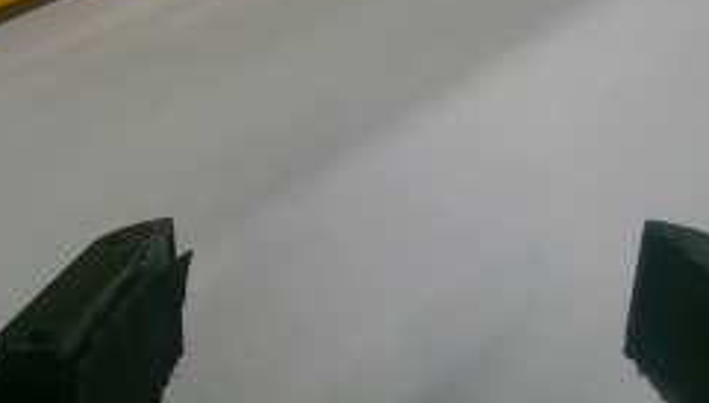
What's the depth of the spot at pixel <625, 213> in this frame, in centimetres? -> About 19.7 cm
closest to cam between the spot at pixel <554, 4> and the spot at pixel <678, 266>? -> The spot at pixel <678, 266>
Check whether the distance from the camera to the spot at pixel <401, 19> is below 40 cm. Answer yes or no. -> Yes
What depth would a depth sensor at the camera report for the spot at pixel <1, 57>, in centimetres? -> About 22.1 cm
At what distance from the camera does the spot at pixel <433, 42> appear, in centimetres? -> About 23.4 cm
